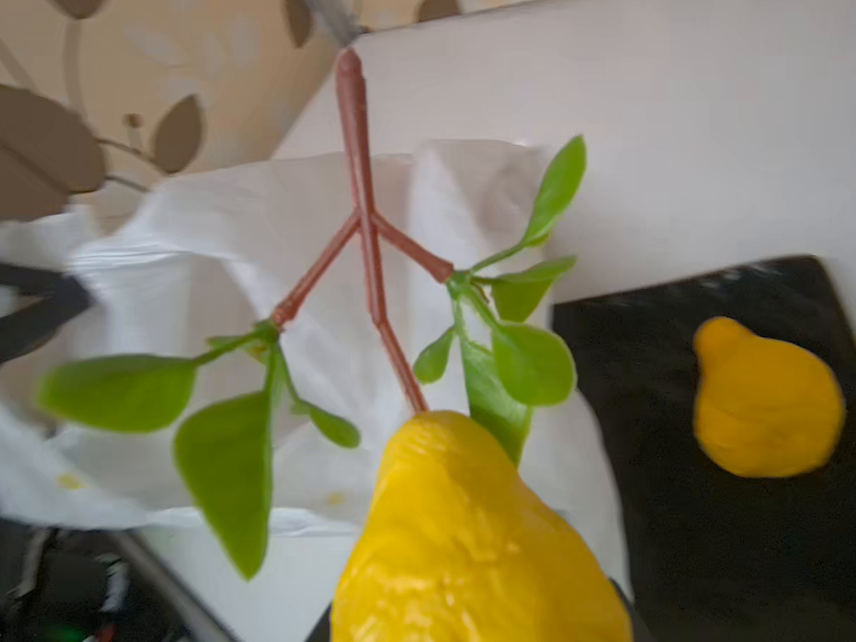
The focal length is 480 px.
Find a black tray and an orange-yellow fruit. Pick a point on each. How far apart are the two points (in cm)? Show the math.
Black tray: at (778, 570), depth ≈ 23.8 cm
Orange-yellow fruit: at (766, 400), depth ≈ 23.5 cm
Gap in the image plane ≈ 8.0 cm
Depth gap = 23.8 − 23.5 = 0.3 cm
Total distance = √(gap in the image plane² + depth gap²) = √(8.0² + 0.3²) = 8.0 cm
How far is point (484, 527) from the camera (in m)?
0.071
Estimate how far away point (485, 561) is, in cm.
6.7
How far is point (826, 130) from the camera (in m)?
0.356
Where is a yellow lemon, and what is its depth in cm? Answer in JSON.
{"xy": [484, 621], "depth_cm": 6.1}
